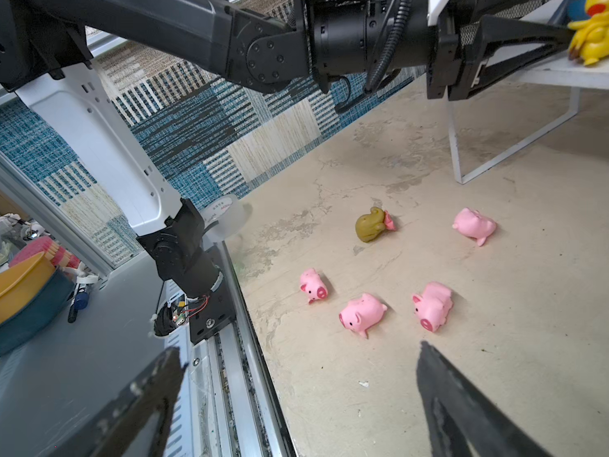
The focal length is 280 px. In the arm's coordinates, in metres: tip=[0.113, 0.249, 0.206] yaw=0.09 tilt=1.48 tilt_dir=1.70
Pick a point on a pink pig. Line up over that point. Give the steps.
Pink pig: pixel (362, 314)
Spot straight below the gripper: below the picture
Offset right in the picture ≈ 0.002 m
Offset up in the picture ≈ 0.137 m
Picture right, in the arm's axes = (cos(yaw), sin(yaw)) = (cos(0.09), sin(0.09)) = (0.996, 0.090)
Picture up, in the arm's axes = (-sin(yaw), cos(yaw)) = (-0.090, 0.996)
Move = offset right × picture right + offset up × picture up = 0.002 × (0.996, 0.090) + 0.137 × (-0.090, 0.996) = (-0.010, 0.137) m
New position = tip + move = (0.113, 0.249) + (-0.010, 0.137) = (0.103, 0.386) m
Length of the move = √((-0.010)² + 0.137²) = 0.137 m
Lined up to begin with (within 0.02 m)? 0.137 ≥ 0.02, so no
